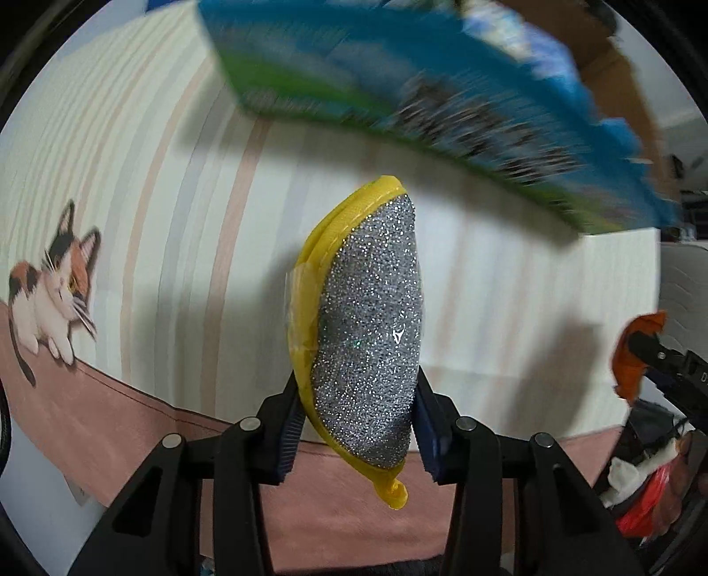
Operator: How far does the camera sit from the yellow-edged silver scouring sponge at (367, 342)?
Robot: approx. 8.1 cm
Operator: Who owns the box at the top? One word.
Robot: Unknown
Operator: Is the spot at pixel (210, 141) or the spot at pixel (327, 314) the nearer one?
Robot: the spot at pixel (327, 314)
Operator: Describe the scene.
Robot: A black gripper holds a glittery silver pad with a yellow edge above a pale striped surface with a pinkish band. A cat is pictured on the left, and an open, colourful box is at the top. At the right, another black gripper is near a small orange object, with blurry clutter beyond.
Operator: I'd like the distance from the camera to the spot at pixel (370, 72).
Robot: approx. 9.2 cm
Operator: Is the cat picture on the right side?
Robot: No, it's on the left.
